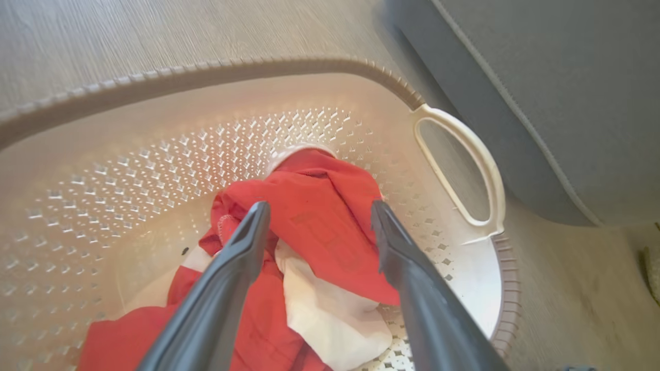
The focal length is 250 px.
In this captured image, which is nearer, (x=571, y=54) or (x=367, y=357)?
(x=367, y=357)

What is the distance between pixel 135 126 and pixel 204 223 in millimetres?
128

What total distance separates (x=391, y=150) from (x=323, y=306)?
0.146 m

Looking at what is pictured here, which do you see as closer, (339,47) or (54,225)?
(54,225)

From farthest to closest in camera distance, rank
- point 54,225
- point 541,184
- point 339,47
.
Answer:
point 339,47
point 541,184
point 54,225

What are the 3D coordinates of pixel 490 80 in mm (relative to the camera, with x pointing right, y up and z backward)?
(232, 141, -352)

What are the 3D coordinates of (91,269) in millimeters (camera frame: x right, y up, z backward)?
(-169, -65, -174)

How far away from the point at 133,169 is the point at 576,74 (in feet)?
1.471

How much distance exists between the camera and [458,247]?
0.213 metres

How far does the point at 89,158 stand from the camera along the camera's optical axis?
5.29 inches

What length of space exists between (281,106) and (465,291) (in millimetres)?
205

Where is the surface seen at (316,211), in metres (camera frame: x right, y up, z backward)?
(-0.009, -0.026, -0.201)

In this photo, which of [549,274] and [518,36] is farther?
[549,274]

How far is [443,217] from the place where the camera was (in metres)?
0.221

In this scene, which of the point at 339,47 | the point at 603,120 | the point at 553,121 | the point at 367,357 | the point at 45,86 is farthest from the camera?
the point at 339,47

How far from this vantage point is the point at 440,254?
0.744ft

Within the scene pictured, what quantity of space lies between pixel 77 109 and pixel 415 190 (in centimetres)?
23.7

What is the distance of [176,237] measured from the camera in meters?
0.230

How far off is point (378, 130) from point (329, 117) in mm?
47

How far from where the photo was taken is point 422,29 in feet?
1.338

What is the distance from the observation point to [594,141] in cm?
28.8

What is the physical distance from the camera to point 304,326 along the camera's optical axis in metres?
0.174

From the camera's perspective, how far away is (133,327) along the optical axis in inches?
5.92
